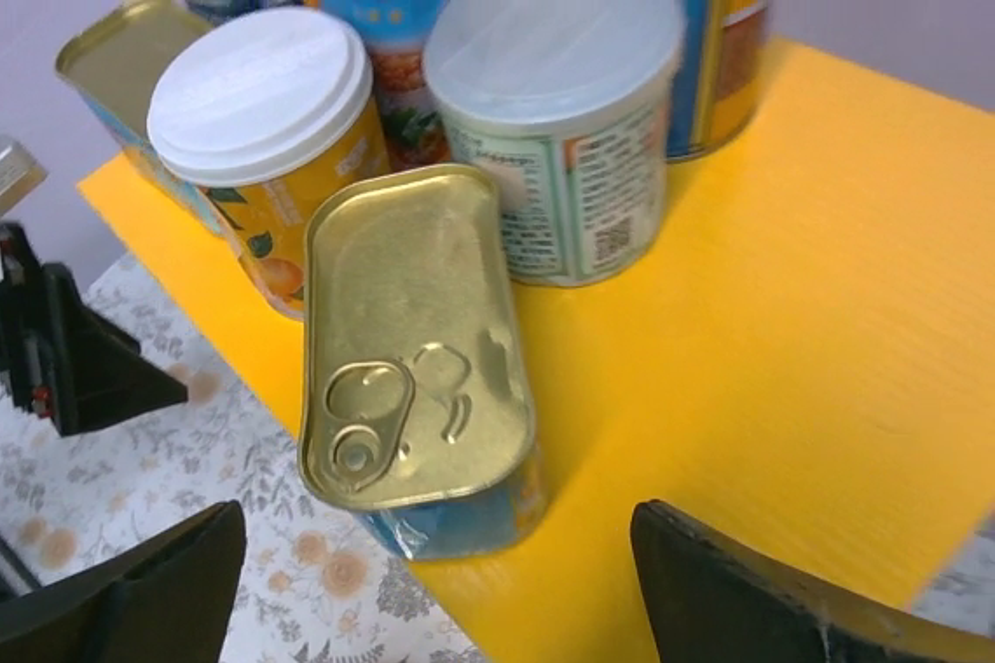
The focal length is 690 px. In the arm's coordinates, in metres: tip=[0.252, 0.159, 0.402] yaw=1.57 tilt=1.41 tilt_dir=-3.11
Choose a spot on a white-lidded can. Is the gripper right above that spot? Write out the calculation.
White-lidded can: pixel (550, 88)
Where the gripper would land: (445, 521)
Offset right in the picture ≈ 0.035 m
Offset up in the picture ≈ 0.098 m
Picture right, in the arm's axes = (cos(yaw), sin(yaw)) = (cos(1.57), sin(1.57)) = (0.001, 1.000)
Picture up, in the arm's axes = (-sin(yaw), cos(yaw)) = (-1.000, 0.001)
Move = offset right * picture right + offset up * picture up = 0.035 * (0.001, 1.000) + 0.098 * (-1.000, 0.001) = (-0.098, 0.035) m
Goal = tip + move = (0.252, 0.159) + (-0.098, 0.035) = (0.154, 0.194) m
Length of the move = sqrt((-0.098)^2 + 0.035^2) = 0.104 m
Lined up (within 0.02 m)? 0.104 >= 0.02, so no
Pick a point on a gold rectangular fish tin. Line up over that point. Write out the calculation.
Gold rectangular fish tin: pixel (419, 426)
Where the gripper would land: (445, 521)
Offset right in the picture ≈ -0.003 m
Offset up in the picture ≈ 0.019 m
Picture right, in the arm's axes = (cos(yaw), sin(yaw)) = (cos(1.57), sin(1.57)) = (0.001, 1.000)
Picture up, in the arm's axes = (-sin(yaw), cos(yaw)) = (-1.000, 0.001)
Move = offset right * picture right + offset up * picture up = -0.003 * (0.001, 1.000) + 0.019 * (-1.000, 0.001) = (-0.019, -0.003) m
Goal = tip + move = (0.252, 0.159) + (-0.019, -0.003) = (0.233, 0.156) m
Length of the move = sqrt((-0.019)^2 + (-0.003)^2) = 0.019 m
Lined up to begin with (within 0.02 m)? 0.019 < 0.02, so yes
